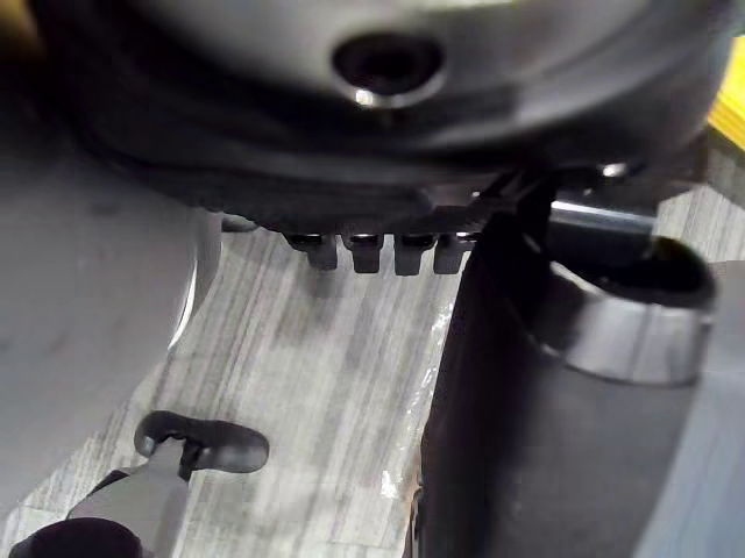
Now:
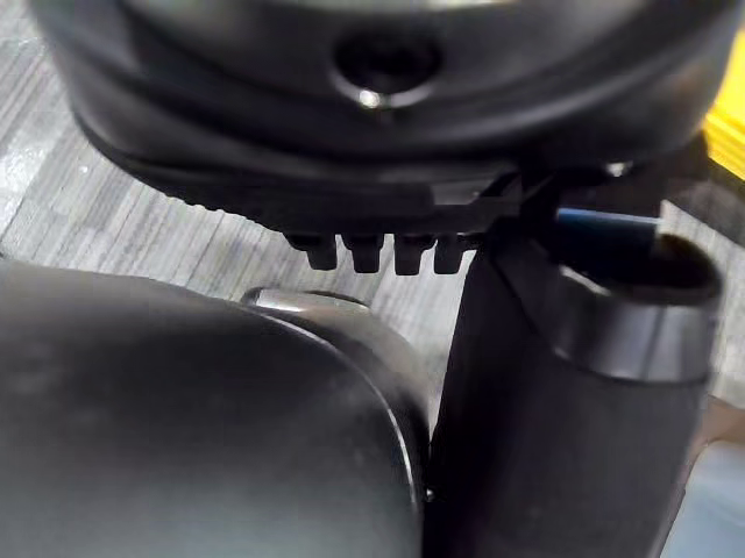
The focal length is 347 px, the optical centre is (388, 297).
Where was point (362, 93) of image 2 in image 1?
moved
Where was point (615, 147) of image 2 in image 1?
on the gripper
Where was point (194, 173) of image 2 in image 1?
on the gripper
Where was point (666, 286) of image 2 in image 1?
on the gripper
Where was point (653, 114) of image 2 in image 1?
on the gripper
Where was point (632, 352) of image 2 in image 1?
moved
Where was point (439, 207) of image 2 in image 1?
on the gripper
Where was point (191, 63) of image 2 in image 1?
on the gripper
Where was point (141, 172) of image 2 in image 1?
on the gripper
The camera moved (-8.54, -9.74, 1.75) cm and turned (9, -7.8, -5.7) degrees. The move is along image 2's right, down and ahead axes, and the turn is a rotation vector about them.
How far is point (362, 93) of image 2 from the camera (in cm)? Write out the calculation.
In image 1: it moved, so can't triangulate
Estimated depth ≈ 4.4 cm
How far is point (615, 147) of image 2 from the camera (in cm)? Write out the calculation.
In image 1: it moves with the camera, so can't triangulate
Estimated depth ≈ 4.7 cm
